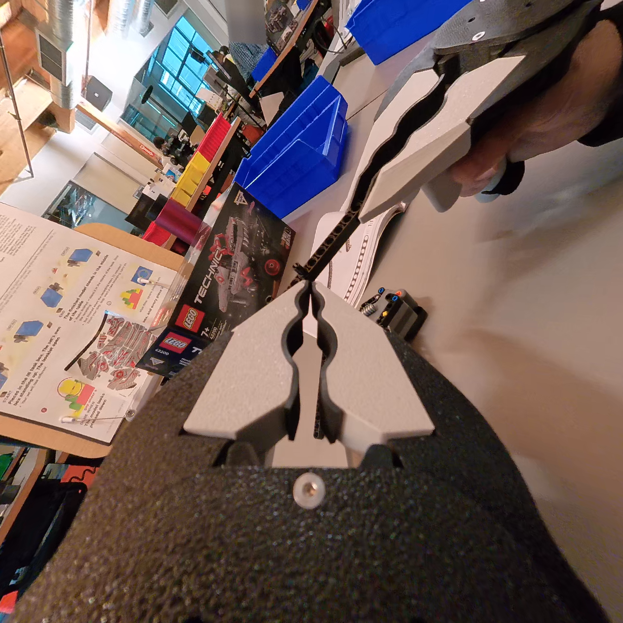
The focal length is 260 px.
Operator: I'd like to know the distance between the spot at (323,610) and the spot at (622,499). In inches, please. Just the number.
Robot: 7.2
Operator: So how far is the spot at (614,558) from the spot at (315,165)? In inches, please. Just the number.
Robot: 20.4
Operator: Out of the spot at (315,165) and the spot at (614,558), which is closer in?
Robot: spot at (614,558)
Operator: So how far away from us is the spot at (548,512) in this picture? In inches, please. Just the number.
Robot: 5.6
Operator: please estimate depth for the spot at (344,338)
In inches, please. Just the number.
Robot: 3.7
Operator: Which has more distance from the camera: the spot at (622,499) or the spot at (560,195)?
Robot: spot at (560,195)
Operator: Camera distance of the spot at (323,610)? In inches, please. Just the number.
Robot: 1.5
